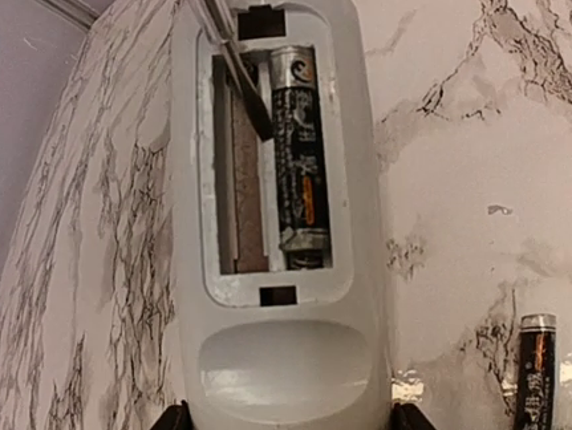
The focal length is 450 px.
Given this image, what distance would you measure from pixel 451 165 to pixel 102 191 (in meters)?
0.289

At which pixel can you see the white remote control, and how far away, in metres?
[280, 320], 0.082 metres

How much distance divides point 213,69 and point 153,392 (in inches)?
6.98

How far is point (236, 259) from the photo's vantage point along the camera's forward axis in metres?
0.086

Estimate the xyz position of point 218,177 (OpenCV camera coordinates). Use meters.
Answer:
(-0.013, -0.007, 0.087)

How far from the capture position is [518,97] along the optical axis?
0.134 metres

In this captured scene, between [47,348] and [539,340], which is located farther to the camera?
[47,348]

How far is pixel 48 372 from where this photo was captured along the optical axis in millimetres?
306

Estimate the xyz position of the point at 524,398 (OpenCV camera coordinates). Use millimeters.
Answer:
(59, 46, 95)

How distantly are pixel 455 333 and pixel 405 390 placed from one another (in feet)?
0.077

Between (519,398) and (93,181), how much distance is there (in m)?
0.363

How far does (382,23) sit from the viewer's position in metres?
0.193

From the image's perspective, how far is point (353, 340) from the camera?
82mm

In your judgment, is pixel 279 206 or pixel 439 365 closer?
pixel 279 206

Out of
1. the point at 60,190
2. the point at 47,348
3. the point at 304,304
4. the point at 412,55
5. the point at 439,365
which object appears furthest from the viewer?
the point at 60,190

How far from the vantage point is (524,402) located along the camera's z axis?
0.309 feet

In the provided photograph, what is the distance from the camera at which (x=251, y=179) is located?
88 mm

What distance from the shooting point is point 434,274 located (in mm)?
135
